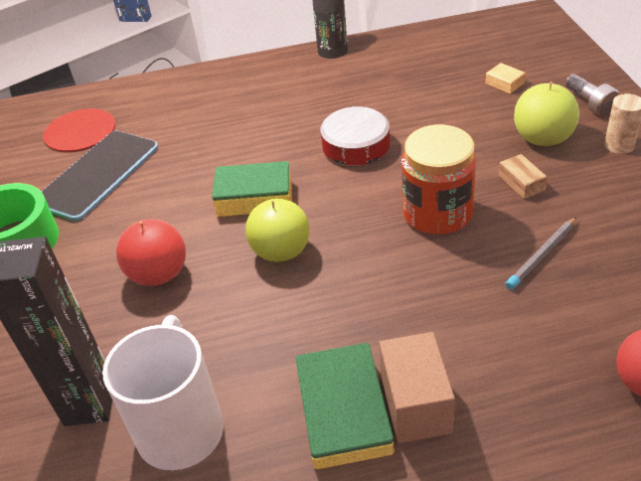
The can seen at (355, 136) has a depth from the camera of 916 millimeters.
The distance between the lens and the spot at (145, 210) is 906 millimeters.
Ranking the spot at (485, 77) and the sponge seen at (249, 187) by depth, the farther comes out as the spot at (485, 77).
